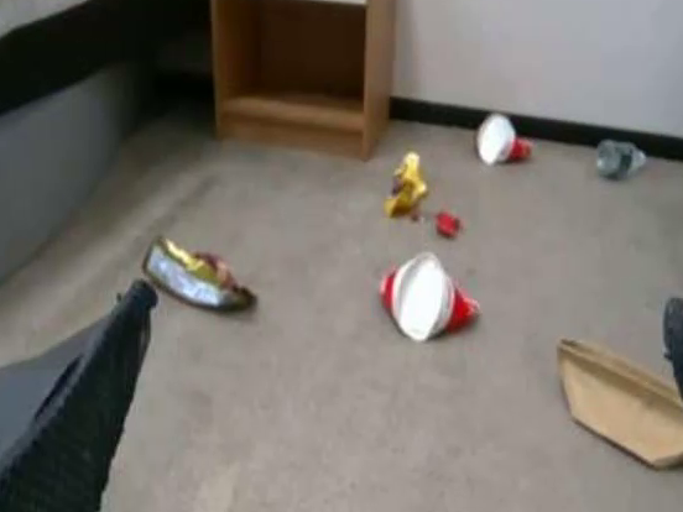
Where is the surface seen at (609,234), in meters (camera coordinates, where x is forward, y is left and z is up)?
(1.194, -0.538, 0.032)

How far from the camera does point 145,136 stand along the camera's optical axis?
1.52m

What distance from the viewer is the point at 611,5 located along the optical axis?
4.844 ft

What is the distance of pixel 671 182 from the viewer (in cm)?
143.0

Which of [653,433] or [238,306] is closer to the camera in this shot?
[653,433]

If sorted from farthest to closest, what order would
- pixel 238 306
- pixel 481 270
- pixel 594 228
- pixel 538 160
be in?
pixel 538 160
pixel 594 228
pixel 481 270
pixel 238 306

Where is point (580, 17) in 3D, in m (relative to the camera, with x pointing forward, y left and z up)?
(1.503, -0.592, 0.439)

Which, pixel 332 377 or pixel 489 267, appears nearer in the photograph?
pixel 332 377

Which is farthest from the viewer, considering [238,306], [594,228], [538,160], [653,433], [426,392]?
[538,160]

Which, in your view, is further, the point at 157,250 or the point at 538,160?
the point at 538,160

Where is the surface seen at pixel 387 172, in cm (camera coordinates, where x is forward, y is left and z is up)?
(139.7, -10.7, 14.1)

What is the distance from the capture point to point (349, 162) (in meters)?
1.44

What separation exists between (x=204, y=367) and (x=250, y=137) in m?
0.78

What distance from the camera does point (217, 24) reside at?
143.6cm

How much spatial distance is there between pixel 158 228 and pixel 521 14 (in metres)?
0.98

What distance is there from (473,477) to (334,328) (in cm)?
30.3

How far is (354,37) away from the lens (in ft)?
5.24

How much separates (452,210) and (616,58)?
608mm

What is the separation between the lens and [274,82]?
167.5 cm

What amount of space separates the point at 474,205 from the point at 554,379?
49.3cm

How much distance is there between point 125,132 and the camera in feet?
4.89

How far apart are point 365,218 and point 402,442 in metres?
0.54

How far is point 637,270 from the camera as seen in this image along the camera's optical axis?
107.7 centimetres
